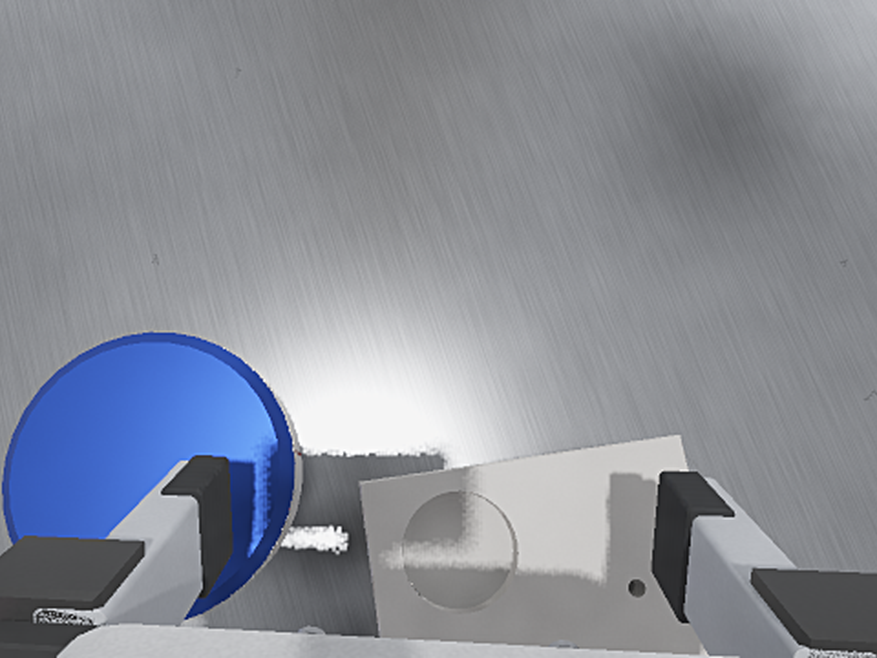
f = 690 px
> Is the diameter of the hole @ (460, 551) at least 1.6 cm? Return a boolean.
True
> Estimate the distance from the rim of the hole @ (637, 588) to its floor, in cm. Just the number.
0.7
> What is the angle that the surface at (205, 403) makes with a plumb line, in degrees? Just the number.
90
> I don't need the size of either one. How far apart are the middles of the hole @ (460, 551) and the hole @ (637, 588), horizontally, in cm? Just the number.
4.6
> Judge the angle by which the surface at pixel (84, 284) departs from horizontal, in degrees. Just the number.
0
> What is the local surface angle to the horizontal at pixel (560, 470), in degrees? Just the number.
0
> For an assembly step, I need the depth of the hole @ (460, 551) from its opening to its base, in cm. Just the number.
0.7
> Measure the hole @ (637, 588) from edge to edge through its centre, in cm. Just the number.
0.5
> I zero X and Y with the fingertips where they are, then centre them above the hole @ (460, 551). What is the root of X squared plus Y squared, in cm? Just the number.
1.3
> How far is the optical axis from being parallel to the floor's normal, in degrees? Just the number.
14
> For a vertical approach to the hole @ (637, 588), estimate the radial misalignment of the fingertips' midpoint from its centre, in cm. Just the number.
5.7
